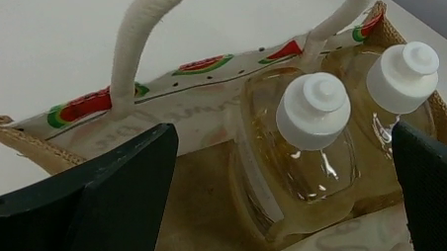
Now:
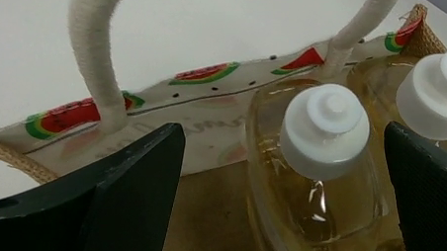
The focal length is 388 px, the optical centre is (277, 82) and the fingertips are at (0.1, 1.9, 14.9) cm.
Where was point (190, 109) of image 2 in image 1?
[184, 96]
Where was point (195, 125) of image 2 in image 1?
[185, 110]
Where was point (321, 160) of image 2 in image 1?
[313, 134]
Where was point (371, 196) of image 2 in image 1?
[349, 162]
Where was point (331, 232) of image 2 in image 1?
[318, 193]
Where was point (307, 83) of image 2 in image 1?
[290, 71]
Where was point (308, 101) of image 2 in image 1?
[303, 86]
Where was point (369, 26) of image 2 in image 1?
[344, 22]
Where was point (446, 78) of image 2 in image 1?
[407, 65]
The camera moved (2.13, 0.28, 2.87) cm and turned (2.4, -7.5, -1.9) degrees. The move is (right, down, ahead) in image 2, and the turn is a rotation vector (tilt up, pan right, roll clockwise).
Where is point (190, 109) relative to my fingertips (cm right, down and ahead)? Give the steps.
In image 1: (184, 96)
Lens distortion: small
Corrected for the turn = (184, 96) rotated by (-2.4, 7.5, 1.9) degrees = (236, 110)
Parallax in x = 236 − 190 = 46 px
Pixels from centre = 236 − 277 = -41 px
Depth = (focal length × move right − pixels from centre × move ahead) / parallax = (388 × 2.13 − (-41) × 2.87) / 46 = (826.44 − (-117.67)) / 46 = 944.11 / 46 = 20.5 cm
Right of the camera = (x − centre x) × depth / focal length = (190 − 277) × 20.5 / 388 = -4.6 cm
Down from the camera = (y − centre y) × depth / focal length = (109 − 82) × 20.5 / 388 = 1.4 cm
Offset = (right, down, depth) − fingertips = (-4.6, 1.4, 20.5) − (0.1, 1.9, 14.9) = (-4.7, -0.5, 5.6) cm
Is that point where the fingertips would close? no
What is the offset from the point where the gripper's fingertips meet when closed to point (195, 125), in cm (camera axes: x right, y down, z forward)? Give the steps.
In image 1: (185, 110)
Lens distortion: small
Corrected for the turn = (185, 110) rotated by (-2.4, 7.5, 1.9) degrees = (236, 123)
Parallax in x = 236 − 195 = 41 px
Pixels from centre = 236 − 277 = -41 px
Depth = (focal length × move right − pixels from centre × move ahead) / parallax = (388 × 2.13 − (-41) × 2.87) / 41 = (826.44 − (-117.67)) / 41 = 944.11 / 41 = 23.0 cm
Right of the camera = (x − centre x) × depth / focal length = (195 − 277) × 23.0 / 388 = -4.9 cm
Down from the camera = (y − centre y) × depth / focal length = (125 − 82) × 23.0 / 388 = 2.5 cm
Offset = (right, down, depth) − fingertips = (-4.9, 2.5, 23.0) − (0.1, 1.9, 14.9) = (-5.0, 0.6, 8.1) cm
Is that point where the fingertips would close? no
